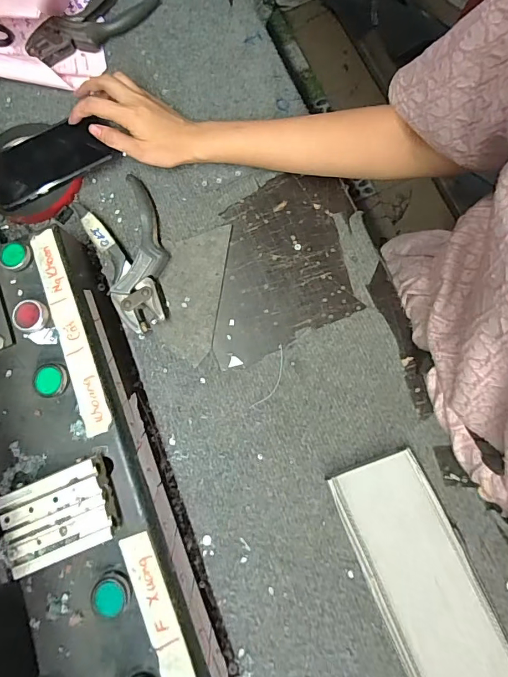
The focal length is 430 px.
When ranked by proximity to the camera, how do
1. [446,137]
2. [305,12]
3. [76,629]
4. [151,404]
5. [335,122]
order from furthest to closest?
[305,12]
[151,404]
[335,122]
[76,629]
[446,137]

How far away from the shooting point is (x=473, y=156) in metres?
0.327

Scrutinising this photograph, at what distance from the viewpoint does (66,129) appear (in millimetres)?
431

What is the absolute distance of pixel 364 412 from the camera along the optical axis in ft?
1.533

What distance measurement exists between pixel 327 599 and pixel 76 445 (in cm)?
26.6

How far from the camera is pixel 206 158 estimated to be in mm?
441

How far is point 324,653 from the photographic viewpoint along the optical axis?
1.493 feet

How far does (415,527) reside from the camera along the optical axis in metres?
0.431

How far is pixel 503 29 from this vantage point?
23.1 centimetres

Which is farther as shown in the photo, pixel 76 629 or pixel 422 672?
pixel 422 672

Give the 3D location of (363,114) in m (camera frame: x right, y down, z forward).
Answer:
(0.107, -0.226, 0.405)

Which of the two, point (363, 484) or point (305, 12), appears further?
point (305, 12)

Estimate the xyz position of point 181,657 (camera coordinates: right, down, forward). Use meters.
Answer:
(-0.059, 0.227, 0.375)

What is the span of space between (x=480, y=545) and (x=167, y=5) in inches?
26.83

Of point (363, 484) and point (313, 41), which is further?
point (313, 41)

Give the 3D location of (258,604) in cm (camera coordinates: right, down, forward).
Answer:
(-0.2, 23.0, 45.7)

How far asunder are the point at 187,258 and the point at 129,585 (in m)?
0.293

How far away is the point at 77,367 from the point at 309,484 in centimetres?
24.7

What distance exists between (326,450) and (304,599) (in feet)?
0.418

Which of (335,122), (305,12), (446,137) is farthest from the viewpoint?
(305,12)

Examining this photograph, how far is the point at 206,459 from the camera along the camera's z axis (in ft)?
1.513

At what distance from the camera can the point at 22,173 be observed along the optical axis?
17.03 inches

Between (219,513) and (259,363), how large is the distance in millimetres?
147
